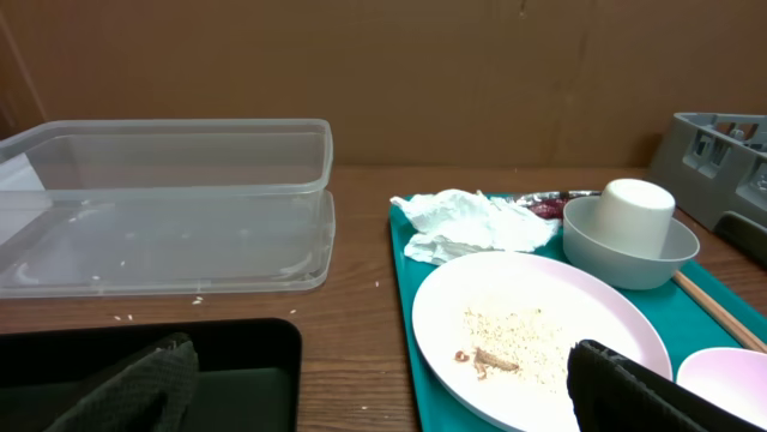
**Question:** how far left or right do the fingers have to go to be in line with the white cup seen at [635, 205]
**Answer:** Right: 22.3 cm.

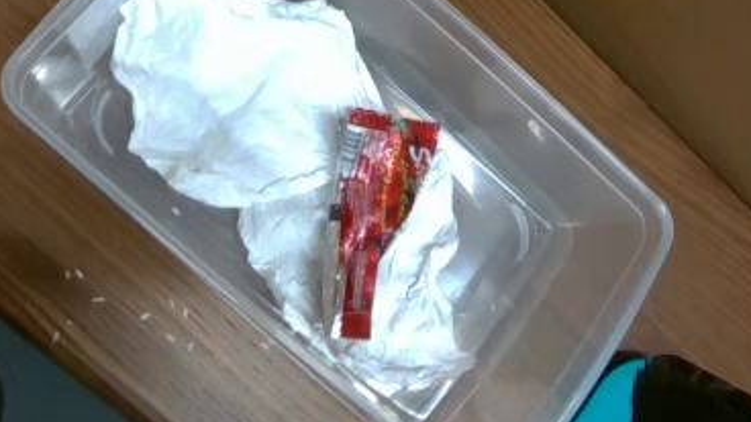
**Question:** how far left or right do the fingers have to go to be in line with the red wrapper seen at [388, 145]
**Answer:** Right: 4.0 cm.

